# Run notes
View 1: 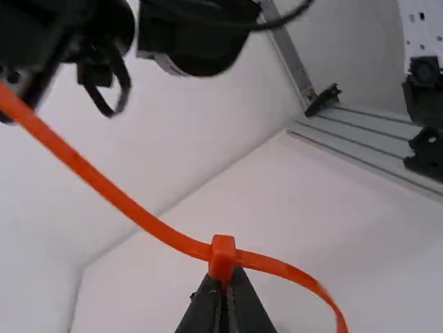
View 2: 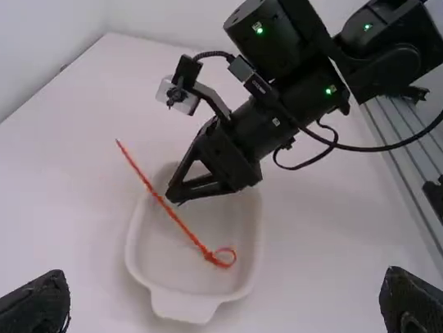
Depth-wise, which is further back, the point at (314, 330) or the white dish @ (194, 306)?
Looks like the point at (314, 330).
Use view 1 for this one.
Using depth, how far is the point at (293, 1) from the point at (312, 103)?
Straight line: 25.5 cm.
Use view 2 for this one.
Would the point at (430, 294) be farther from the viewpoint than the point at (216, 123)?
No.
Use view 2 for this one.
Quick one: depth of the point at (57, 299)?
It's roughly 8.8 cm from the lens.
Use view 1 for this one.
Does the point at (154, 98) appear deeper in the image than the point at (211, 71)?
Yes.
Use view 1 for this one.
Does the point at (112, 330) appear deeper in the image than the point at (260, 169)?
No.
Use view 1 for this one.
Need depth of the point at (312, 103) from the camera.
The depth is 78.9 cm.
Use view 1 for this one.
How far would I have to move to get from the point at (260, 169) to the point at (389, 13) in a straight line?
Roughly 55.0 cm in a straight line.
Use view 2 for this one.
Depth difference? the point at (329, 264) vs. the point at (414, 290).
It's 32.4 cm deeper.
